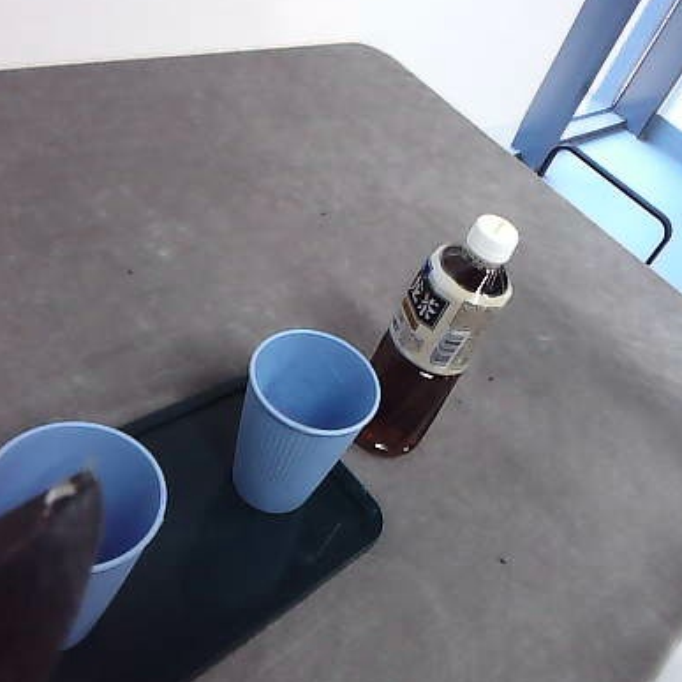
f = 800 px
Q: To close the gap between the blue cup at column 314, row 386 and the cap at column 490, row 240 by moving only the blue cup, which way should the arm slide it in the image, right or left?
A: right
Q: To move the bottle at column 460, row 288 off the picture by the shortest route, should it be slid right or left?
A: right
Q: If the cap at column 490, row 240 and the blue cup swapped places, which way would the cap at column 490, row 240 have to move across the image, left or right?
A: left
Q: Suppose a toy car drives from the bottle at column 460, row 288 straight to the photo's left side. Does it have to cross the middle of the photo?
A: yes
